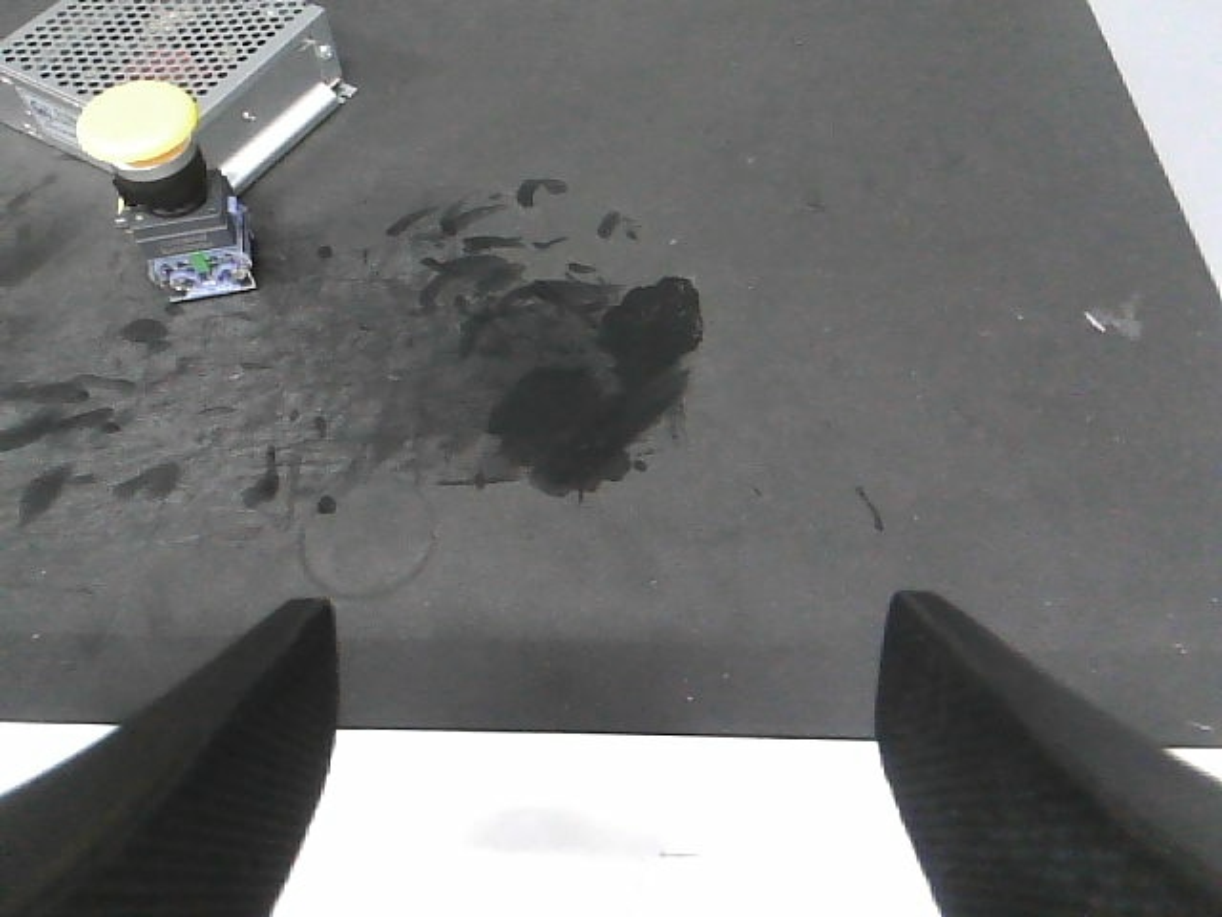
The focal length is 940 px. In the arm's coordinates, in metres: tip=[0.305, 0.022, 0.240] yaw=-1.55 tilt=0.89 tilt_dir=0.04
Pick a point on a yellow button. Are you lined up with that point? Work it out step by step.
Yellow button: pixel (142, 119)
Going straight down, the gripper lands at: (610, 824)
Offset right in the picture ≈ -0.159 m
Offset up in the picture ≈ 0.214 m
Picture right, in the arm's axes = (cos(yaw), sin(yaw)) = (cos(-1.55), sin(-1.55)) = (0.021, -1.000)
Picture up, in the arm's axes = (-sin(yaw), cos(yaw)) = (1.000, 0.021)
Move = offset right × picture right + offset up × picture up = -0.159 × (0.021, -1.000) + 0.214 × (1.000, 0.021) = (0.211, 0.163) m
Target = tip + move = (0.305, 0.022) + (0.211, 0.163) = (0.516, 0.185) m
Distance to move = √(0.211² + 0.163²) = 0.267 m
Lined up (within 0.02 m)? 0.267 ≥ 0.02, so no
